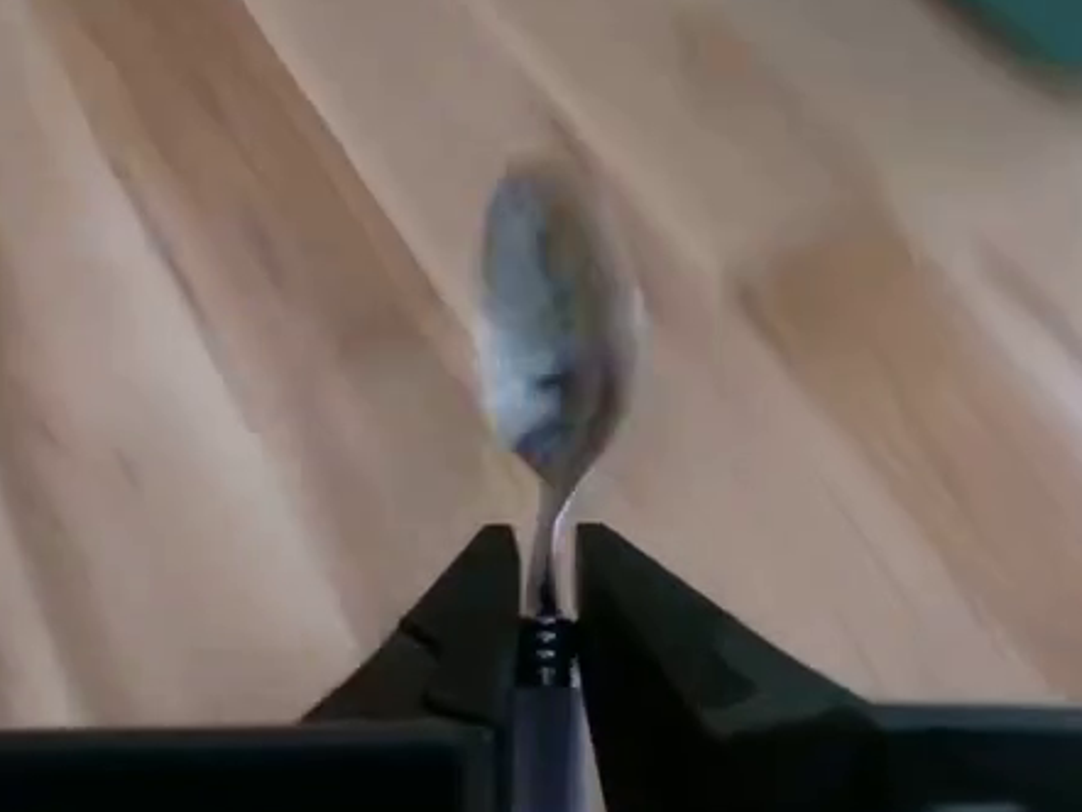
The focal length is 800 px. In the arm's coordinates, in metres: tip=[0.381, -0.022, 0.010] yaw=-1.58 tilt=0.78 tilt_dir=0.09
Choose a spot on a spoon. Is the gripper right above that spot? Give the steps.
Spoon: at (532, 385)
Spot straight below the gripper: (548, 593)
Error right in the picture ≈ -0.001 m
Error up in the picture ≈ 0.037 m
Picture right, in the arm's axes = (cos(yaw), sin(yaw)) = (cos(-1.58), sin(-1.58)) = (-0.009, -1.000)
Picture up, in the arm's axes = (-sin(yaw), cos(yaw)) = (1.000, -0.009)
Move = error right · picture right + error up · picture up = -0.001 · (-0.009, -1.000) + 0.037 · (1.000, -0.009) = (0.037, 0.001) m
Target = tip + move = (0.381, -0.022) + (0.037, 0.001) = (0.418, -0.021) m
Distance to move = √(0.037² + 0.001²) = 0.037 m
Lined up (within 0.02 m)? 0.037 ≥ 0.02, so no
